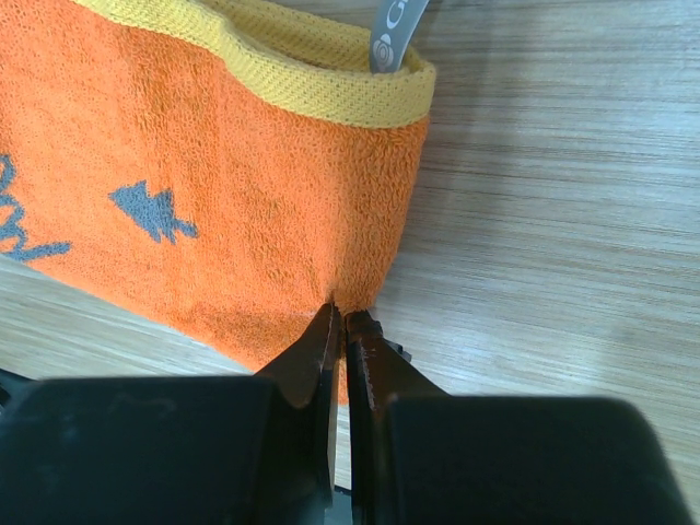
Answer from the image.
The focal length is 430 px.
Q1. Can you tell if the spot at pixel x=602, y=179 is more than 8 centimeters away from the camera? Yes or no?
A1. Yes.

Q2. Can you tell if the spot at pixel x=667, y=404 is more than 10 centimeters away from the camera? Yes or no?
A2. Yes.

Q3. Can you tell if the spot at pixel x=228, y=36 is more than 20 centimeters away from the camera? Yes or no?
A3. No.

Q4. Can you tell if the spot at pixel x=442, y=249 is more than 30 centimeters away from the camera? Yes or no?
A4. No.

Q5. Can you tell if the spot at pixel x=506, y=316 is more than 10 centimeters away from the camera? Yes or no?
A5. Yes.

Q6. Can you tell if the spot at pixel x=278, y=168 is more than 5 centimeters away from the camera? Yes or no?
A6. Yes.

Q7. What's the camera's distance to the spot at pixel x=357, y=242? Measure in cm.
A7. Approximately 12.1 centimeters.

